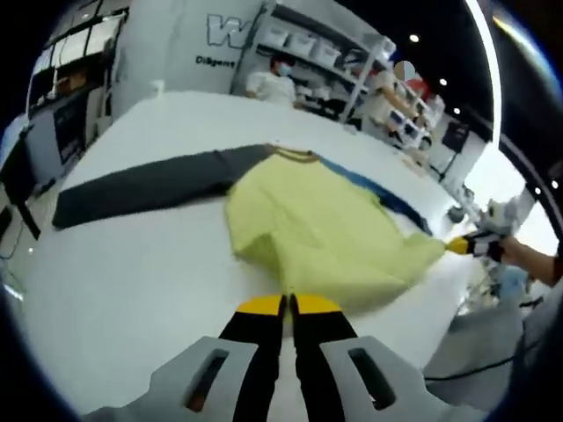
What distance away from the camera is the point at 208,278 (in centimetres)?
18.5

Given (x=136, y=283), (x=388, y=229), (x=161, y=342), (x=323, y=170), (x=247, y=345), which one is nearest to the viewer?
(x=247, y=345)

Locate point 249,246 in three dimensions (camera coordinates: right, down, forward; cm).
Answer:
(-4.3, 4.1, 21.5)

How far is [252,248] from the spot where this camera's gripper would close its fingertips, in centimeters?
9.5

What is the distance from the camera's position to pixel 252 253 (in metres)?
0.215

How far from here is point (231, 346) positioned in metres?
0.054

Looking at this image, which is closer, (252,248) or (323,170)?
(252,248)

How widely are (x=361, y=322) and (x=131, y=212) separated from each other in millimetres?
348

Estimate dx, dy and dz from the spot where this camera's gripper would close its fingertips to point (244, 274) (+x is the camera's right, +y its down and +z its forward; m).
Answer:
(-0.044, 0.021, 0.077)

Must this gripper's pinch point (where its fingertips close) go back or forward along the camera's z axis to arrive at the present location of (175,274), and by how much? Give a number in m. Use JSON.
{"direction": "forward", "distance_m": 0.049}

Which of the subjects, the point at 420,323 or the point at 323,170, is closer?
the point at 420,323

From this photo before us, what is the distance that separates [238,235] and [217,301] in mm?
90

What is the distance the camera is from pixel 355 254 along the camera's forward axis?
244mm

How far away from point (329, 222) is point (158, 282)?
0.776 ft

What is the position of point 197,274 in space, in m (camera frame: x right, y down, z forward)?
(-0.098, 0.070, 0.183)

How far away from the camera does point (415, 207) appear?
20.76 inches

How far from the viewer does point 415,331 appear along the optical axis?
0.573 feet

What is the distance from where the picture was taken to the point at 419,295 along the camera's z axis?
227 millimetres

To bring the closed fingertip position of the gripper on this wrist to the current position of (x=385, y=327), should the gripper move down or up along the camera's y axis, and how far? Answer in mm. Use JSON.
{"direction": "down", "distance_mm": 95}

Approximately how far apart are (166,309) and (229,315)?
2.58 inches

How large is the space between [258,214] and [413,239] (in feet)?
0.967

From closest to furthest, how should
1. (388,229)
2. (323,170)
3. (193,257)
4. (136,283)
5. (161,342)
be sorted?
1. (161,342)
2. (136,283)
3. (193,257)
4. (388,229)
5. (323,170)

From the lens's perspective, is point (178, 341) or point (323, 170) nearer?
point (178, 341)

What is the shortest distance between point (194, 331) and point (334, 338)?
0.462ft

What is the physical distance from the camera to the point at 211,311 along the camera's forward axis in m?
0.156

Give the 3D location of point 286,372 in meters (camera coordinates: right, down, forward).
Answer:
(0.001, 0.144, 0.122)

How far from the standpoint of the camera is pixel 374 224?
30.0 cm
